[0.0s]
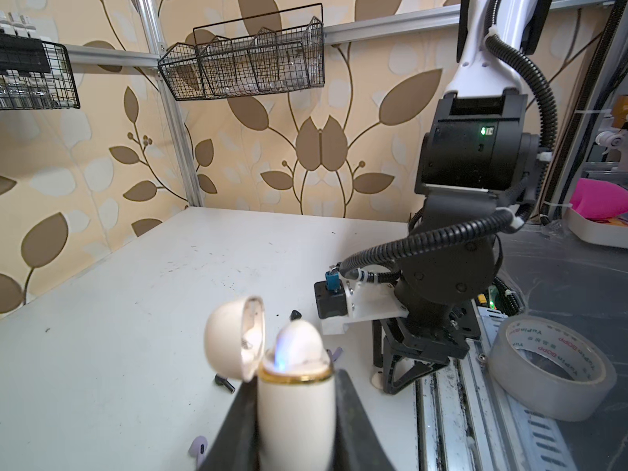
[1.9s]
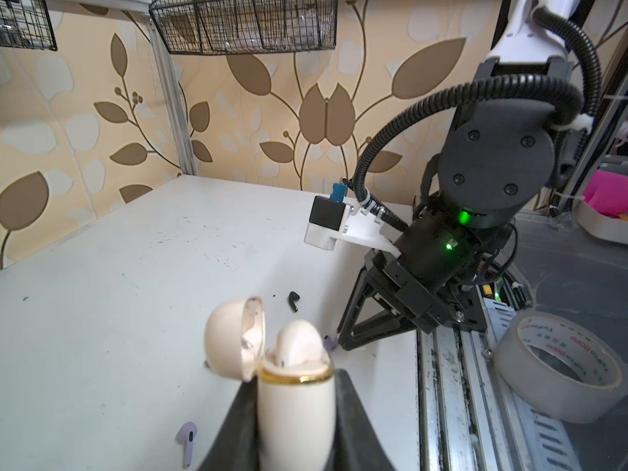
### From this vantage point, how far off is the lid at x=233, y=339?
Around 7.1 cm.

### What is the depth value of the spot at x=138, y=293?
Around 40.3 cm.

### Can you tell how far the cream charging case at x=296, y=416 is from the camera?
Around 6.4 cm.

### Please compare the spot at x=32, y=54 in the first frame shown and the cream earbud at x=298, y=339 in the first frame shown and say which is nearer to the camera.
The cream earbud at x=298, y=339 in the first frame shown.

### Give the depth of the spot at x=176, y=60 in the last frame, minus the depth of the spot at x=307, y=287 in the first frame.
24.3 cm.

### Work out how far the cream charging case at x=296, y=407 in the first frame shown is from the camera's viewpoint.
Around 6.4 cm.

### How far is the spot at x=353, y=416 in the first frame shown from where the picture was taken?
Around 7.2 cm.

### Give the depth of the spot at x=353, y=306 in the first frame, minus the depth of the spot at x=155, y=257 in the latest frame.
-21.1 cm.

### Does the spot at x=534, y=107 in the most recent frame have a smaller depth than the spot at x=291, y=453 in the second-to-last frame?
No.

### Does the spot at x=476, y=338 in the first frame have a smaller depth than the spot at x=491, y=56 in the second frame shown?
No.

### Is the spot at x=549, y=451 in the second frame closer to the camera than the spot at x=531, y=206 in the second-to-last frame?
No.

